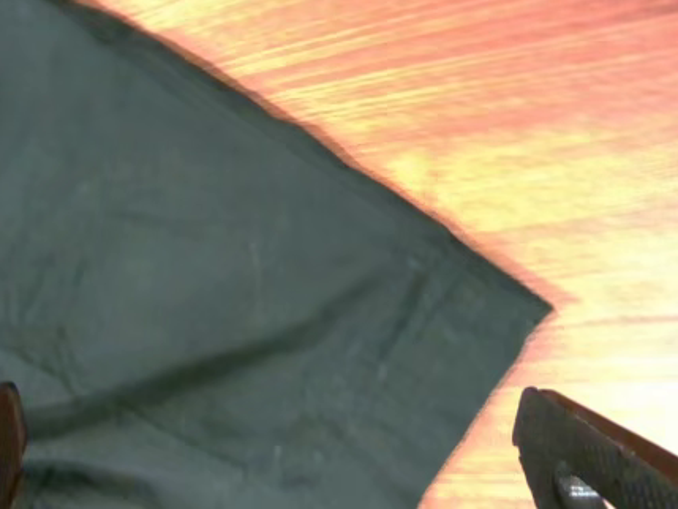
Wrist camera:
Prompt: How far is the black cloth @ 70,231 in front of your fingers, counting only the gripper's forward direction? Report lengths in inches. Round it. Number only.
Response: 9

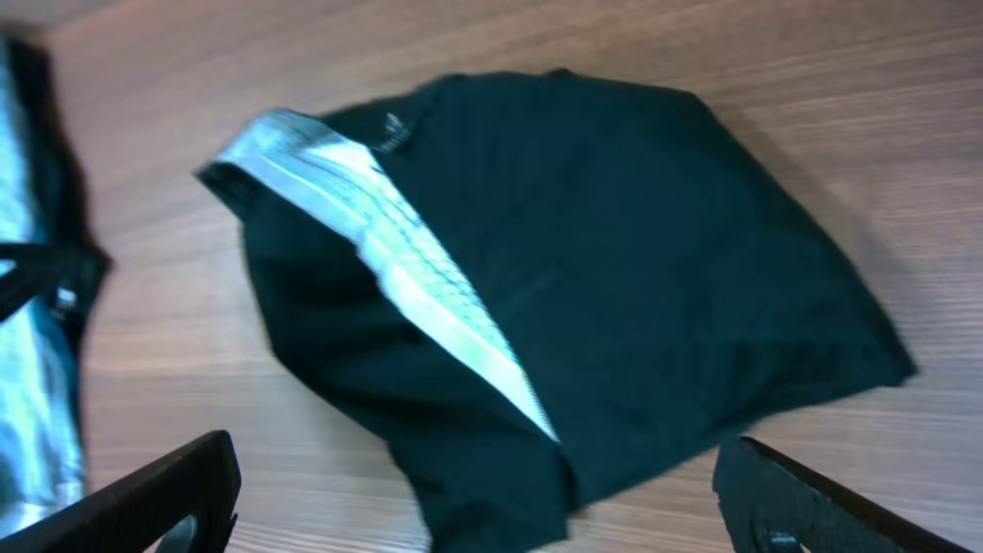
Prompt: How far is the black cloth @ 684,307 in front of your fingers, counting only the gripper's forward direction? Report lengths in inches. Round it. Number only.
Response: 7

